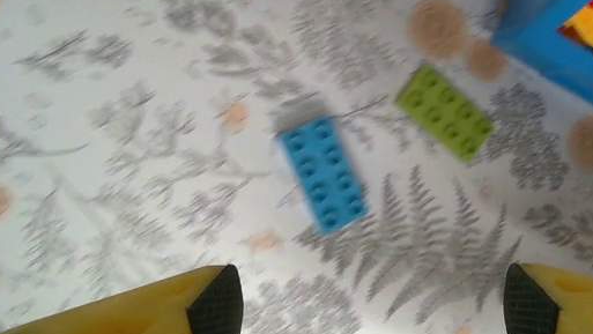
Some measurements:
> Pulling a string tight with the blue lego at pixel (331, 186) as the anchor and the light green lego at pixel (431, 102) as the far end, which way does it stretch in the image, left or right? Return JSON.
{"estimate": "right"}
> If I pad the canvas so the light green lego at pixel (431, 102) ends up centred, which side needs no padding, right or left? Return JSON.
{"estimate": "left"}
